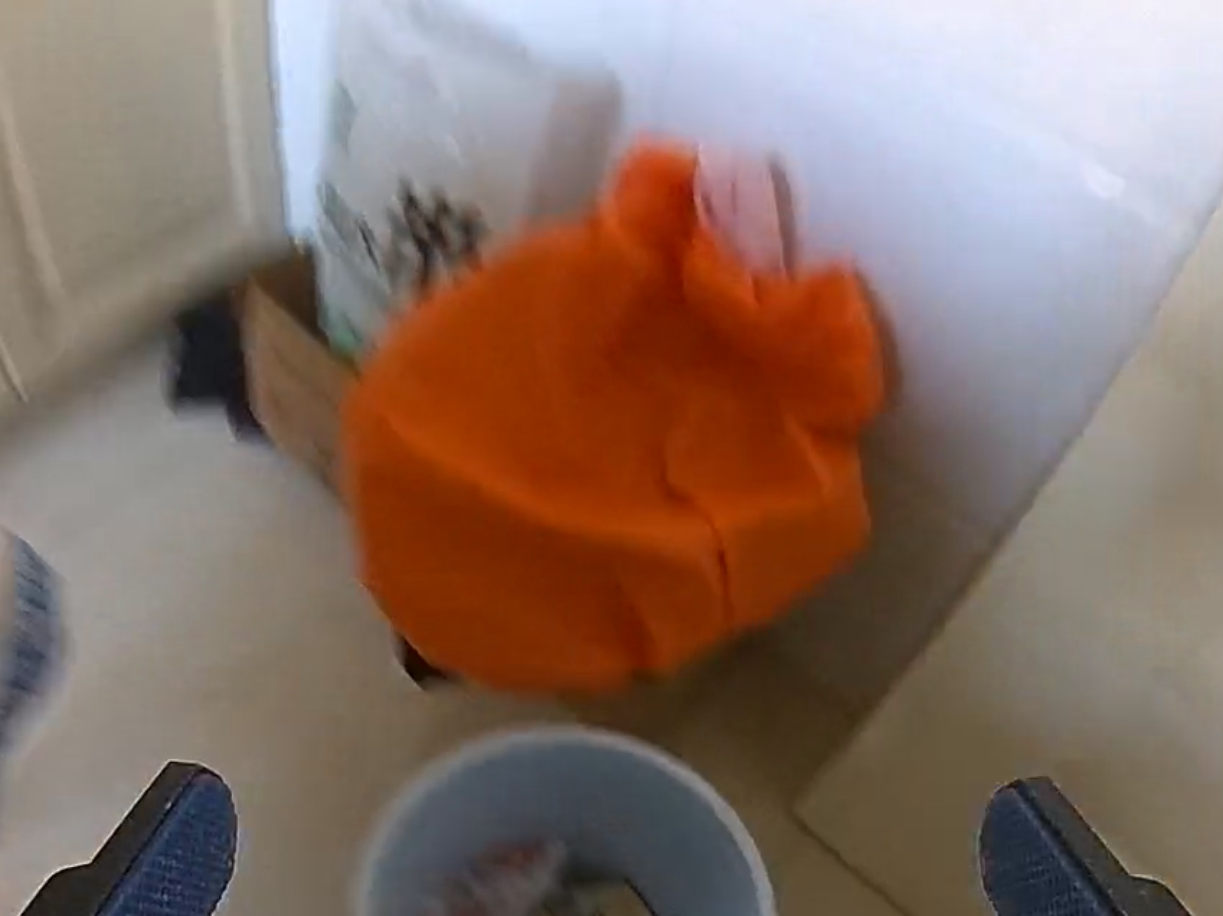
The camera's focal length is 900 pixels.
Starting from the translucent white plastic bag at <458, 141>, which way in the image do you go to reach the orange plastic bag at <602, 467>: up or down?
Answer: Down
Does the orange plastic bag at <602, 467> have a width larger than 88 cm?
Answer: No
